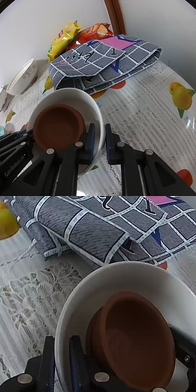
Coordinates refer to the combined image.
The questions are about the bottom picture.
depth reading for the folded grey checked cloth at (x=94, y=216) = 14.9 cm.
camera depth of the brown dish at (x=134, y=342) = 13.1 cm.
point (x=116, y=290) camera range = 14.1 cm.
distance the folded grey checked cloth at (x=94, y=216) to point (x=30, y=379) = 13.1 cm.
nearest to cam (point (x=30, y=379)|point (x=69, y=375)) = Point (x=30, y=379).
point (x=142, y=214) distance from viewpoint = 23.2 cm.
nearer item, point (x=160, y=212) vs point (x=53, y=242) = Point (x=53, y=242).
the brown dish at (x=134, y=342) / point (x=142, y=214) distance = 17.5 cm.
